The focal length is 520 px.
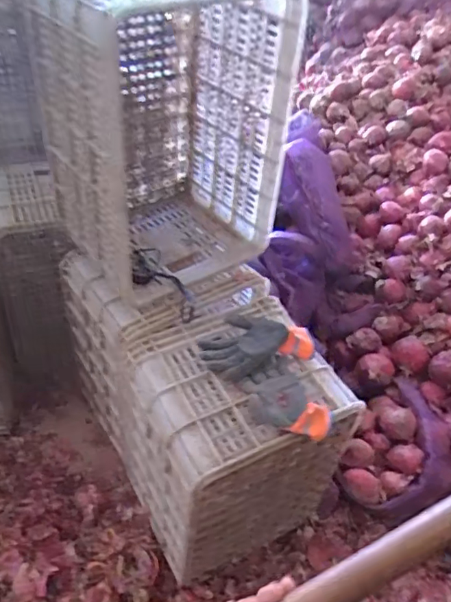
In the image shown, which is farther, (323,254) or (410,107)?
(410,107)

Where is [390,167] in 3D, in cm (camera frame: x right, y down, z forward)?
(56.1, -45.5, 179.1)

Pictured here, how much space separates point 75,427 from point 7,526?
1.138 ft

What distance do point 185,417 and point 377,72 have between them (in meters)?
1.652

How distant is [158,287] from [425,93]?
140.2 centimetres

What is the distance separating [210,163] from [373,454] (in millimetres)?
810

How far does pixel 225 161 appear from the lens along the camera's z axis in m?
1.159

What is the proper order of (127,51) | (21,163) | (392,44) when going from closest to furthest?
(127,51) < (21,163) < (392,44)

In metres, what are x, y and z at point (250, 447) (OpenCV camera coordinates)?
(0.040, 0.233, 0.841)

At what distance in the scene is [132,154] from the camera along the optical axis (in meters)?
1.159

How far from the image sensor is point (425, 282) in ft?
5.045

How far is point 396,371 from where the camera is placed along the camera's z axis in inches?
57.80

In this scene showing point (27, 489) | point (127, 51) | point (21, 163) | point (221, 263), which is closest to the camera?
point (127, 51)

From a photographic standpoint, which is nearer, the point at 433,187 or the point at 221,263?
the point at 221,263

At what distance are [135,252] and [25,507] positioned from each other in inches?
25.55

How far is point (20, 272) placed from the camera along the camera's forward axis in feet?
4.320

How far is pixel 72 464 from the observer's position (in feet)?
4.428

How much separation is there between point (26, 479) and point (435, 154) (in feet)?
5.134

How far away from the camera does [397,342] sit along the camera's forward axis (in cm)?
151.8

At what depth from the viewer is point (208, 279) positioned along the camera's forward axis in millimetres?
1107

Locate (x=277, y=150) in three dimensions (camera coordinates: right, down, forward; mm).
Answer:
(101, -290, 1008)

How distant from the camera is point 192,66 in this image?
108.5cm

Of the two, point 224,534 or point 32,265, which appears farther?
point 32,265
